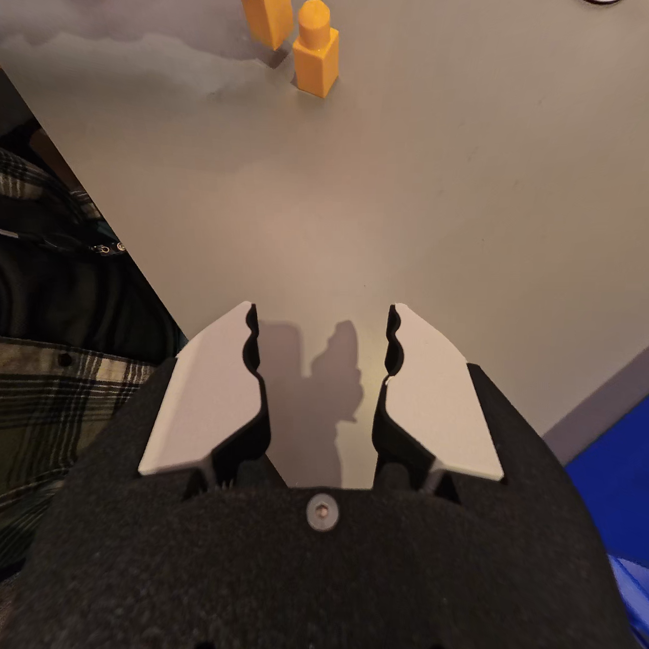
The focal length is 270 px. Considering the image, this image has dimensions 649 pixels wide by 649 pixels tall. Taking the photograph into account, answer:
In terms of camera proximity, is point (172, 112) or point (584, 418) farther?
point (172, 112)

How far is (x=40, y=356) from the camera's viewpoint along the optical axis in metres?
0.23

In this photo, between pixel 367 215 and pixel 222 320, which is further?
pixel 367 215

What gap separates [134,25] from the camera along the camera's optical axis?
29.9 centimetres

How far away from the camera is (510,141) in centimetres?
26.1

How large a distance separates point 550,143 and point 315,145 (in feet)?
0.73

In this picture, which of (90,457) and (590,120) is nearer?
(90,457)

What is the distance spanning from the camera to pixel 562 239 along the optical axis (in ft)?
0.81

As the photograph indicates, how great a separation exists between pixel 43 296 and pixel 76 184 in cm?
23.4

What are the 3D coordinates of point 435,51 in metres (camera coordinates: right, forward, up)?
(0.113, 0.278, 0.279)

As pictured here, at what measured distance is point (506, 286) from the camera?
0.794ft

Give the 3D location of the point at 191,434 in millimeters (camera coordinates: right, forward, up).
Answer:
(-32, 66, -27)

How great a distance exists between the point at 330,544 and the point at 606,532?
20.9 cm

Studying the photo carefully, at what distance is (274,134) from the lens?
273 mm

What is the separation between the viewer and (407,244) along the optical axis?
252 mm

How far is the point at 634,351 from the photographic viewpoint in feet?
0.75

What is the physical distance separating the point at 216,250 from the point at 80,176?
16.5 centimetres
